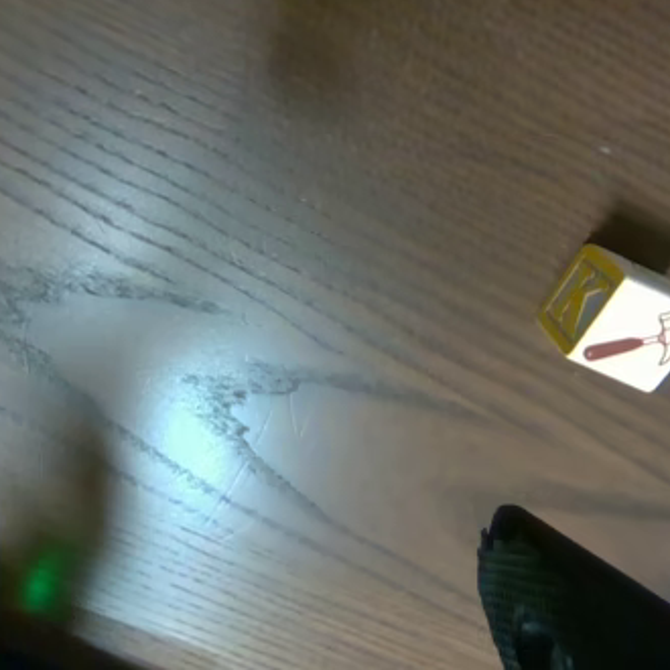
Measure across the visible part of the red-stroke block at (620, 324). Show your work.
Physical span ~ 3.3 cm
Endpoints: (597, 372), (648, 270)
Span in the image = sqrt((648 - 597)**2 + (372 - 270)**2) = 114 px
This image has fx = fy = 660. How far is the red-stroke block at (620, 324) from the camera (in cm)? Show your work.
Distance = focal length * physical span / span in the image = 660 * 3.3 / 114 = 19.1 cm
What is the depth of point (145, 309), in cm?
23.1
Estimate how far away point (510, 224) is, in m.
0.212
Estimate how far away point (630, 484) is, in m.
0.250
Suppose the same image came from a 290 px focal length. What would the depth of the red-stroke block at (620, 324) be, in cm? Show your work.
Distance = focal length * physical span / span in the image = 290 * 3.3 / 114 = 8.4 cm
